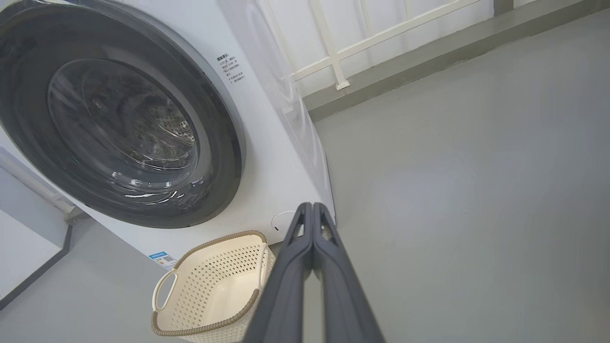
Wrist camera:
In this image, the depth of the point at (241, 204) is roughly 56 centimeters.
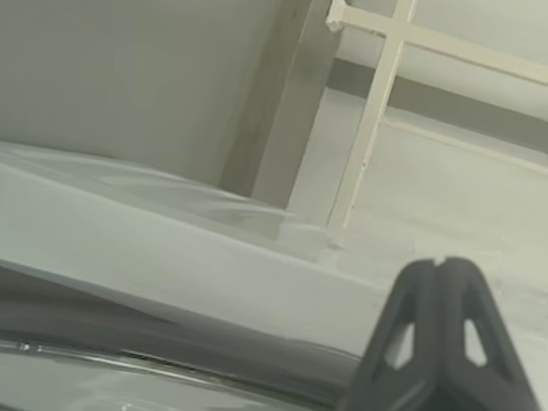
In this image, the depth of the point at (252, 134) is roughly 110 centimeters.
